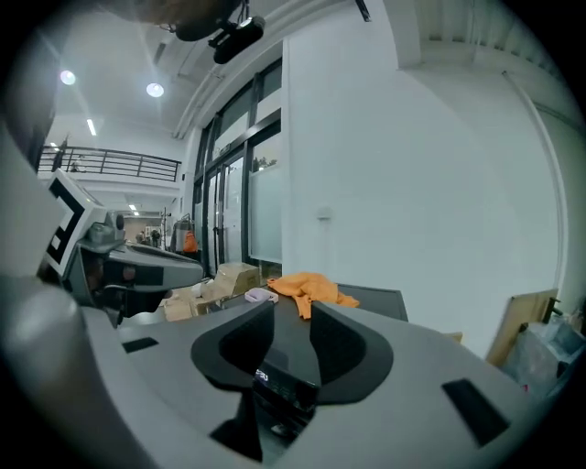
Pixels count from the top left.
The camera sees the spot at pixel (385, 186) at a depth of 28.6 inches.
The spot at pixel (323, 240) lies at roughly 38.6 inches from the camera.
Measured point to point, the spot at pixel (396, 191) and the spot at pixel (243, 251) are 77.4 inches apart.
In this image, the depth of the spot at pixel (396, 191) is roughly 27.3 inches.
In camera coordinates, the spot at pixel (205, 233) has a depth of 120.4 inches.
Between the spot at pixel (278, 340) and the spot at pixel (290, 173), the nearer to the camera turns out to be the spot at pixel (278, 340).
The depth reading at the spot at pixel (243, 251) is 79.5 inches.
